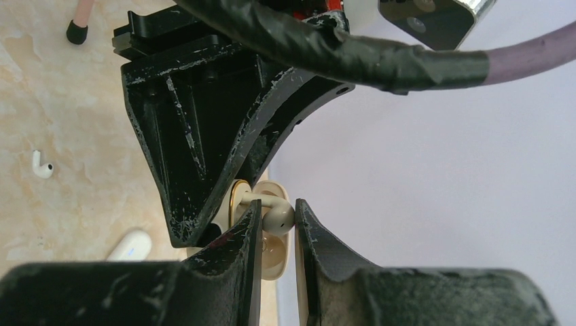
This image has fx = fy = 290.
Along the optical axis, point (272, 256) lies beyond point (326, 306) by 102 mm.
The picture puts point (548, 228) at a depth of 464 mm.
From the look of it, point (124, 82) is 128 mm from the camera.
